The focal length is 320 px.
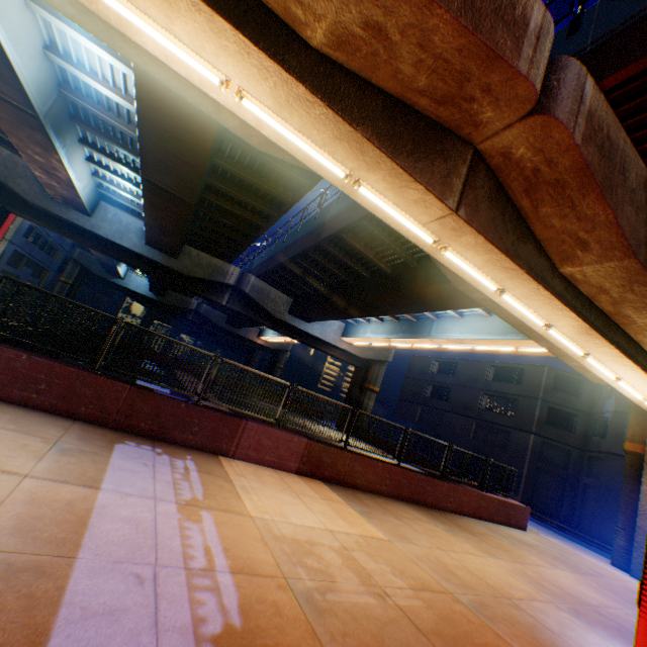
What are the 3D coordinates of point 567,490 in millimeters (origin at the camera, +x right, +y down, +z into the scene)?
(19292, 13221, 25562)

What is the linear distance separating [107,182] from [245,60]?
17.6 meters

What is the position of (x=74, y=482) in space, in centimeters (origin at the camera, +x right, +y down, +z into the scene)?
(-322, 206, 418)

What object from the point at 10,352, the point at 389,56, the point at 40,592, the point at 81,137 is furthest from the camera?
the point at 81,137

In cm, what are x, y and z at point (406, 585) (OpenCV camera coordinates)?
(123, 386, 476)

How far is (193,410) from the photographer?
759cm

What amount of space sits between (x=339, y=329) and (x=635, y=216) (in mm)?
22881

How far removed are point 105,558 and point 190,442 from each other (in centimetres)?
462

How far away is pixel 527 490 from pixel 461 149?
2956 cm

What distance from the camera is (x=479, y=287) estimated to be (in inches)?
336

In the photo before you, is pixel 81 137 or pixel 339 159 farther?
pixel 81 137

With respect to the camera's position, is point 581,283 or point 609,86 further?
point 581,283

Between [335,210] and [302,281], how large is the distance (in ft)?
26.2

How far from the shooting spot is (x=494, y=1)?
4602mm

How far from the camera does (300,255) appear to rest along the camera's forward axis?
60.3ft

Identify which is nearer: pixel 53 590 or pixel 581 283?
pixel 53 590

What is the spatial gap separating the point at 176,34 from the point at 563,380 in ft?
113

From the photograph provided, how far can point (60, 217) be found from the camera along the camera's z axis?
66.1ft

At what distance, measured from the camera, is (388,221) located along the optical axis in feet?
23.6

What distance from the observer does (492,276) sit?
25.6 ft

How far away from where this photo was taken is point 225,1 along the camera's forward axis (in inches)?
167

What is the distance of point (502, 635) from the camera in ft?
14.4

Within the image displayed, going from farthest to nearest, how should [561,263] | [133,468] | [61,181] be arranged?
[61,181] → [561,263] → [133,468]
